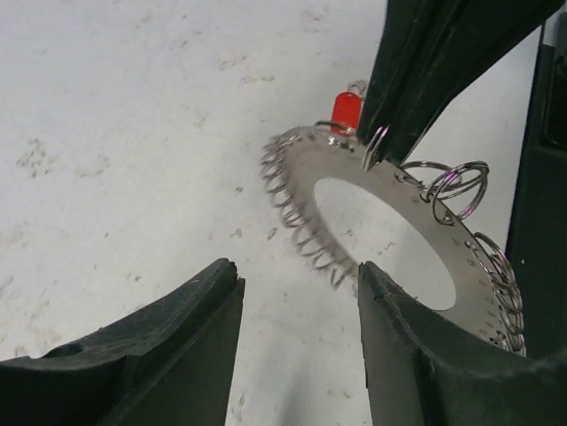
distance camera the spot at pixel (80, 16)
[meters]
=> 0.444
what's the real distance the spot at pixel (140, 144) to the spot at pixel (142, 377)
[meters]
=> 0.310
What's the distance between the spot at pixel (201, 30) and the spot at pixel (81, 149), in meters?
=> 0.170
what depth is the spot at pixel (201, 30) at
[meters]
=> 0.435
